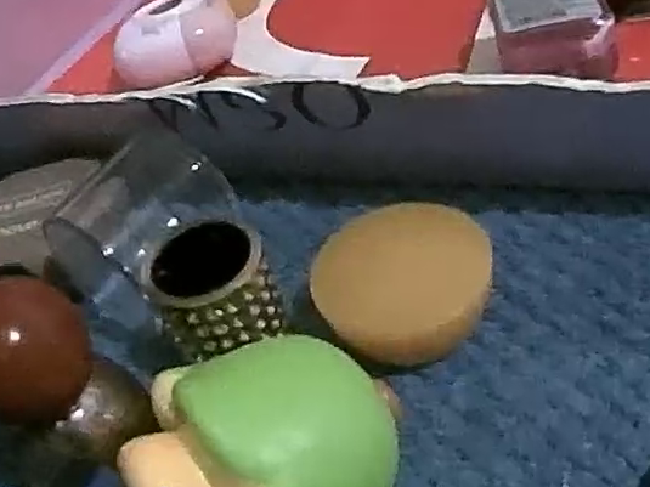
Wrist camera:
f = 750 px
### Which side of the brown glossy ball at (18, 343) do I nudge, left or right, so it ends up farther from the middle of the image?
Right

### Always grabbing the leftmost remaining item in view, which of the tan disc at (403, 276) or the brown glossy ball gets picked second?
The tan disc

### Plotting raw top-origin pixel (x, y) centers on a standard y-up chart, which point sits nearer the chart's top, the green toy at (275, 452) or the tan disc?
The green toy

### If you listed the objects in the order a Hebrew reader scans a line, which comes first, the green toy or the tan disc?
The tan disc

### Sorting the green toy and the brown glossy ball by pixel row counted from the top, largest first, which ends up first in the list: the green toy or the brown glossy ball?
The green toy

